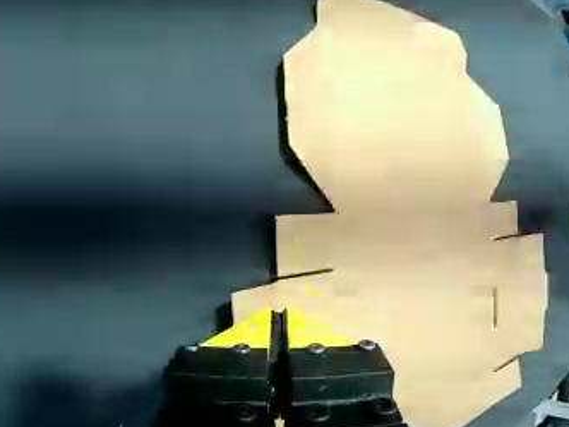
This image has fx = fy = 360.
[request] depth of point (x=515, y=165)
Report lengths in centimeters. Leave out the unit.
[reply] 34.6
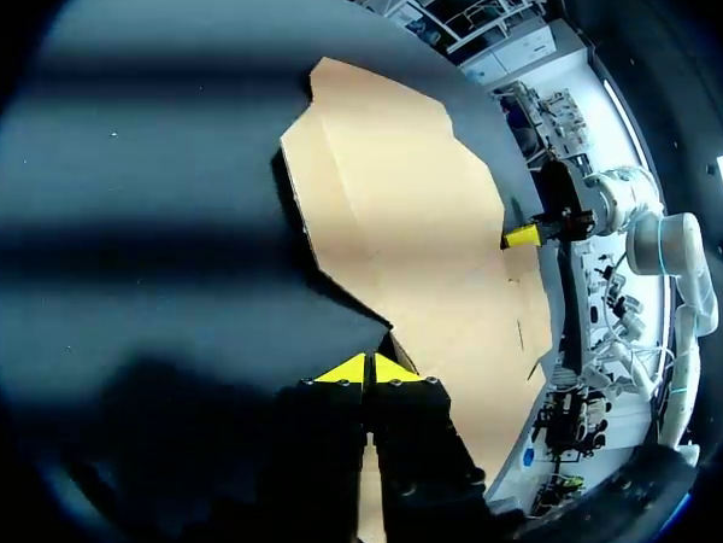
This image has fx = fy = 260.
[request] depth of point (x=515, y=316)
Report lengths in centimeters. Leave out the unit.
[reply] 24.3
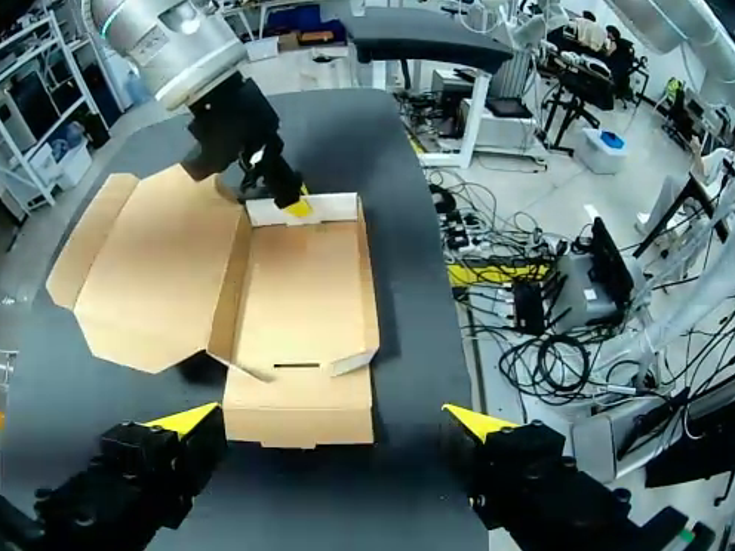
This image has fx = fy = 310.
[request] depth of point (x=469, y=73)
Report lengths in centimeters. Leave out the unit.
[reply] 179.0
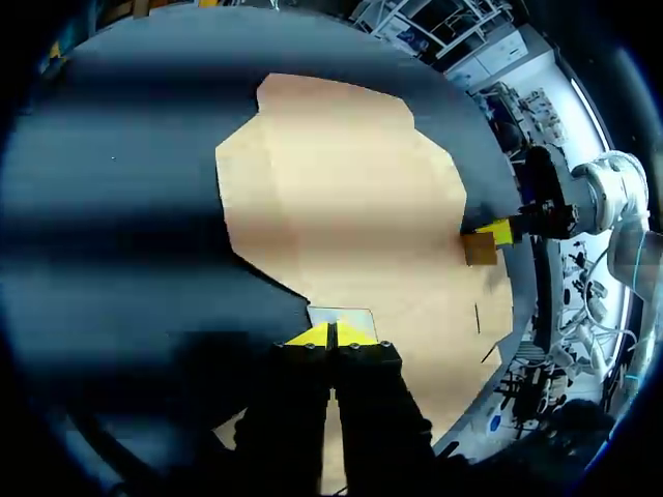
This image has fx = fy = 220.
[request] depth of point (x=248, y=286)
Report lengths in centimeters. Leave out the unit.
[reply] 11.2
